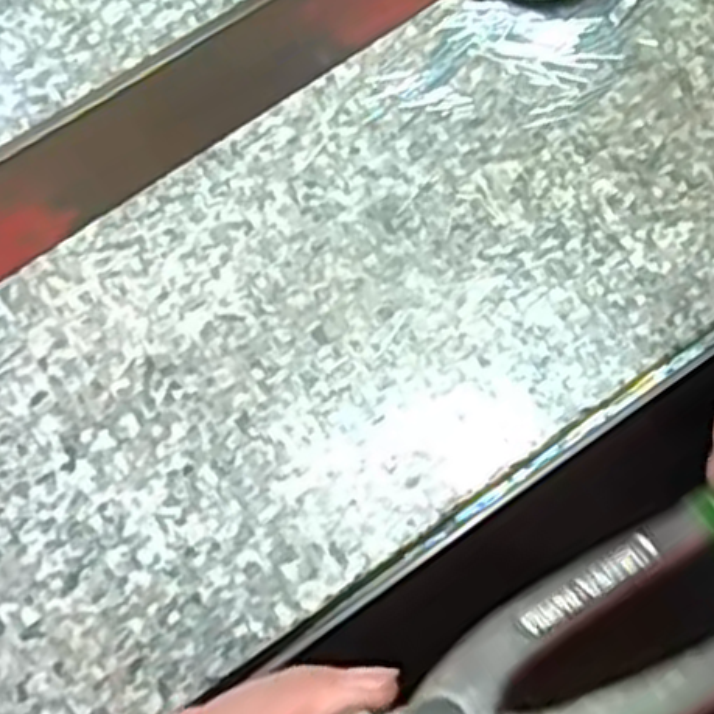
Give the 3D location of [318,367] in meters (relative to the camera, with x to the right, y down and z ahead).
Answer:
(-0.012, 0.003, 0.388)

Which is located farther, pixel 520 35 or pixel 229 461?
pixel 520 35

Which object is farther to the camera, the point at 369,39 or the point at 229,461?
the point at 369,39

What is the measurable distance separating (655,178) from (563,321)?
0.067 meters

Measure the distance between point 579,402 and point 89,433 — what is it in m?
0.162

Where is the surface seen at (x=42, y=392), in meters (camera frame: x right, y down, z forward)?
(-0.103, 0.009, 0.401)

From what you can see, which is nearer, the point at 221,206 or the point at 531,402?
the point at 531,402

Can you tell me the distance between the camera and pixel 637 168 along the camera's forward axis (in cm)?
39.4

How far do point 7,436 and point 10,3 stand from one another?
185mm

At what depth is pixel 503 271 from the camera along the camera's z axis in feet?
1.273

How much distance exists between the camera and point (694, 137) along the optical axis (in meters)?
0.394

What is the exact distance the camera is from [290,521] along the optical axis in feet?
1.219

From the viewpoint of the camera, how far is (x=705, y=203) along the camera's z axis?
0.385 meters

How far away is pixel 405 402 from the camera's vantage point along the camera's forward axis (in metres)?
0.378

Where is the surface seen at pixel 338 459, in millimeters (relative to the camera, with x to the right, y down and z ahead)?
(-4, 32, 375)

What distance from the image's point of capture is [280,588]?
0.365m

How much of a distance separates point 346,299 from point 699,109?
0.498 ft

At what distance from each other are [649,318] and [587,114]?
3.40 inches

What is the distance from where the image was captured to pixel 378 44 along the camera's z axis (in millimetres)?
431

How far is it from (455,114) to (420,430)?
124 millimetres

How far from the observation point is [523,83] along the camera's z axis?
413 millimetres
